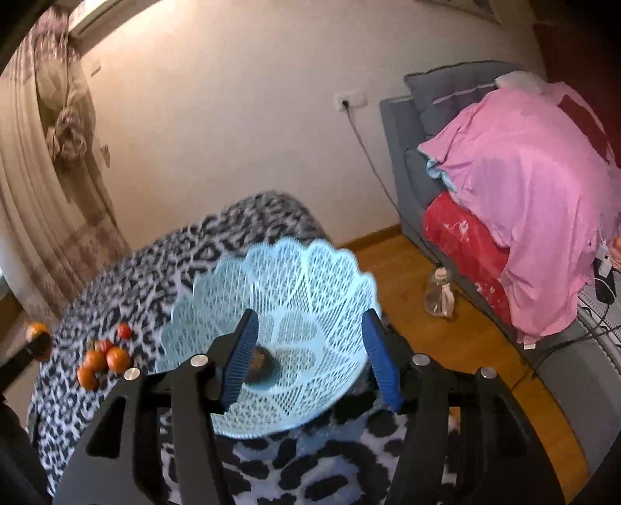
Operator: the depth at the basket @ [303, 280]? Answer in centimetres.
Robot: 27.0
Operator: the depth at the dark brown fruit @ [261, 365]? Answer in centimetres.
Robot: 18.9
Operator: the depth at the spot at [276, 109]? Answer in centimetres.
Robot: 104.7
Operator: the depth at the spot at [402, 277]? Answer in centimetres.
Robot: 121.6
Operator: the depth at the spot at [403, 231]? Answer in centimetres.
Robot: 145.7
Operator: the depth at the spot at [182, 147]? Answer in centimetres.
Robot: 103.6
